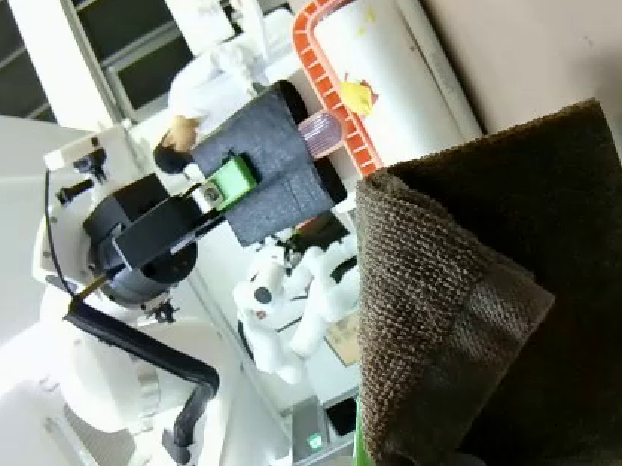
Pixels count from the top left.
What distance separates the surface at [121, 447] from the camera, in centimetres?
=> ~283.8 cm
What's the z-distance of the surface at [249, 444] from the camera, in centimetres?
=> ~464.4 cm
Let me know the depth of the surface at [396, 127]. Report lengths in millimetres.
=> ~269 mm
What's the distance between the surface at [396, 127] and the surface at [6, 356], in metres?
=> ~2.684 m
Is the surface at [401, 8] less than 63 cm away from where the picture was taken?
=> Yes
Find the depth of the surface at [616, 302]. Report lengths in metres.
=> ~0.122 m
